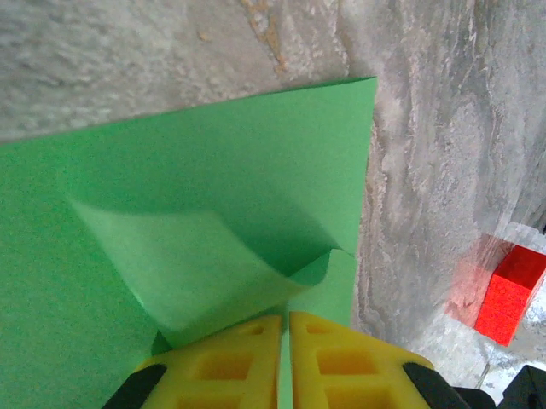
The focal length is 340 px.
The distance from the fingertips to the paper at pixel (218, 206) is 1.8 in.
